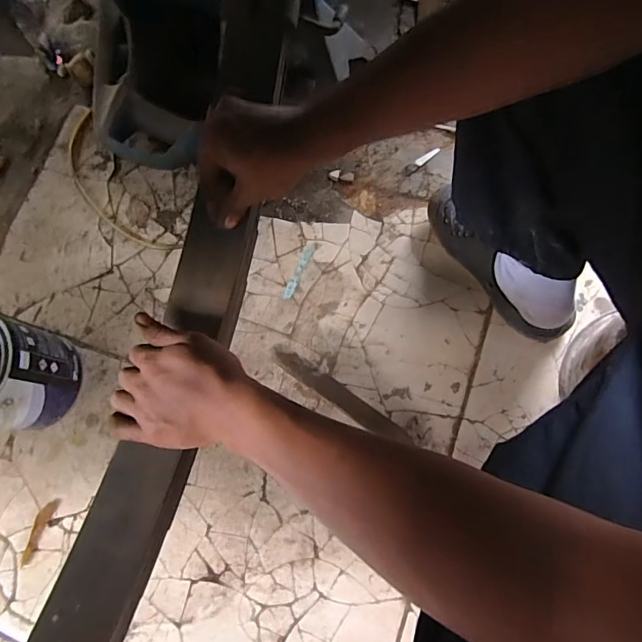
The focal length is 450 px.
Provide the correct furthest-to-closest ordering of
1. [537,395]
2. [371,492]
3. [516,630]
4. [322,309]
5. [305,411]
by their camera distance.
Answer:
[322,309]
[537,395]
[305,411]
[371,492]
[516,630]

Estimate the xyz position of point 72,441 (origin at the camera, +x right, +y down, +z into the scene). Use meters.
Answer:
(-0.364, 0.176, 0.648)

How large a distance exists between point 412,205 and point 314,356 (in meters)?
0.29

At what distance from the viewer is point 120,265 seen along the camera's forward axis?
72.4 centimetres

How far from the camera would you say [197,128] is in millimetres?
712

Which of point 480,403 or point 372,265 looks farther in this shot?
point 372,265

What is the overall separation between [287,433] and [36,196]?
0.69 meters

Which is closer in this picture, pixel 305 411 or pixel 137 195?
pixel 305 411

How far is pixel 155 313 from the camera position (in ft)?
2.31

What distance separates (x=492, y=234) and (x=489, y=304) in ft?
0.47

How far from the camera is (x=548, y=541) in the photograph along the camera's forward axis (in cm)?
21.1

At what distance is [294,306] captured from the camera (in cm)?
69.1

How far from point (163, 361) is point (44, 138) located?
64.2cm

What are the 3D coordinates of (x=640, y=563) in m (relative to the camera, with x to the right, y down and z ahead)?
(0.133, 0.101, 0.188)

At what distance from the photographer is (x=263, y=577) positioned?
23.51 inches

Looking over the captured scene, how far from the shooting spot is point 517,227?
1.708 feet

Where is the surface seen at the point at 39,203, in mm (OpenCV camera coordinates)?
(-475, -198, 746)

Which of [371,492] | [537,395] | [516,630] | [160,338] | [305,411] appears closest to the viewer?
[516,630]

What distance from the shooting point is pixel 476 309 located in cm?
65.8

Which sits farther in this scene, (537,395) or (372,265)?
(372,265)

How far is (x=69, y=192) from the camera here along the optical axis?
2.455 feet

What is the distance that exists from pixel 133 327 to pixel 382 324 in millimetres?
388

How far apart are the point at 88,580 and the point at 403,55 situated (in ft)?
1.50
